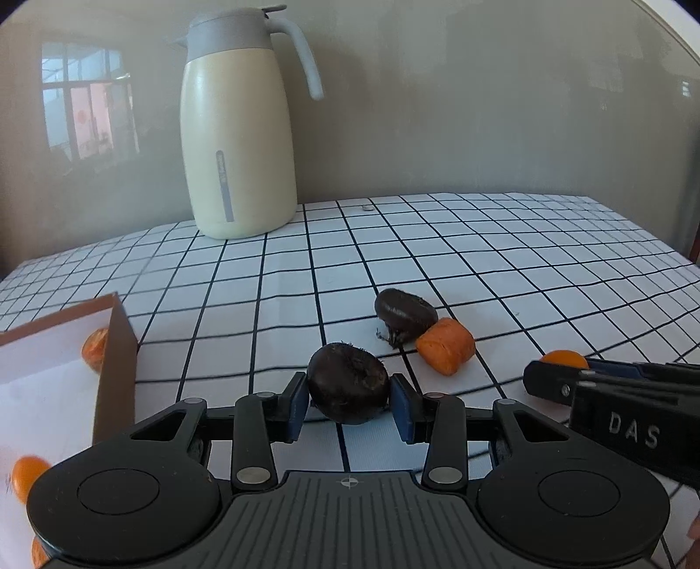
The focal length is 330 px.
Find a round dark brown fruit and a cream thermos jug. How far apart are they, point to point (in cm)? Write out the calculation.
Round dark brown fruit: pixel (348, 382), depth ≈ 12.9 cm
Cream thermos jug: pixel (234, 113), depth ≈ 27.8 cm
Gap in the image plane ≈ 25.2 cm
Depth gap = 27.8 - 12.9 = 14.9 cm
Distance = √(gap in the image plane² + depth gap²) = √(25.2² + 14.9²) = 29.3 cm
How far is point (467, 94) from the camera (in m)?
0.404
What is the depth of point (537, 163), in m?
0.480
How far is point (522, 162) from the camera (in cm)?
47.6
